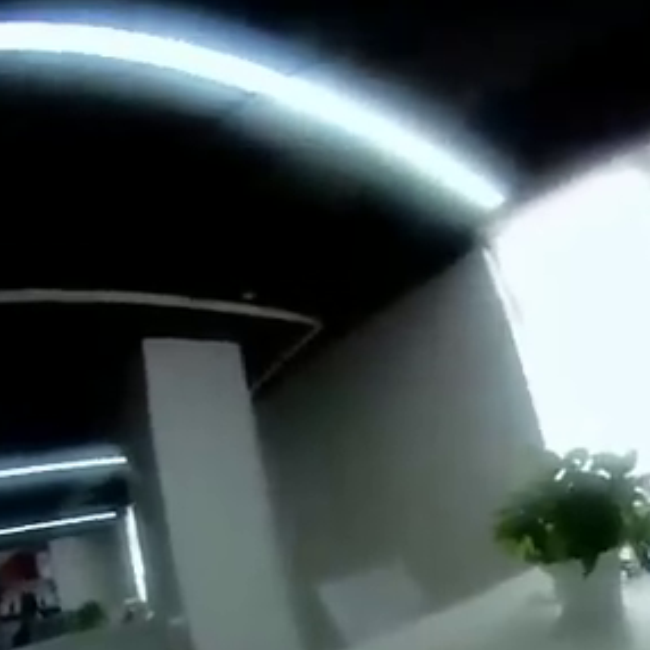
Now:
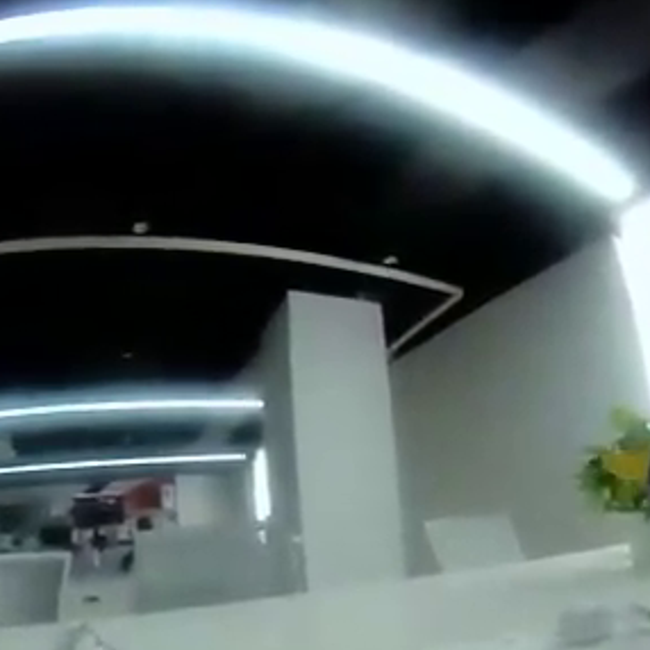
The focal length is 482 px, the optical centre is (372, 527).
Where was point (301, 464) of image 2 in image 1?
[173, 534]
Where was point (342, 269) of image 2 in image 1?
[197, 309]
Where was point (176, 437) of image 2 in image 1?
[43, 502]
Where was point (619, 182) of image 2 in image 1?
[489, 192]
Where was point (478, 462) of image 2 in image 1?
[356, 499]
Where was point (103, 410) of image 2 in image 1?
out of view
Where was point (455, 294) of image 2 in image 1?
[315, 326]
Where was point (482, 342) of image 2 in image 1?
[350, 373]
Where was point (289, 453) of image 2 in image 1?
[160, 522]
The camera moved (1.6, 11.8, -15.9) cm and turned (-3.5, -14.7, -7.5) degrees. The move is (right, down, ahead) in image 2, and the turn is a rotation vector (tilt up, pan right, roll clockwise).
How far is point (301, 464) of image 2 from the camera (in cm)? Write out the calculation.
Same point in image 1: (173, 534)
Lens distortion: too large to triangulate
Depth by eye ~ 285.9 cm
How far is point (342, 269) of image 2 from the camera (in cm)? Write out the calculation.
Same point in image 1: (197, 309)
Lens distortion: too large to triangulate
Depth by eye ~ 278.9 cm
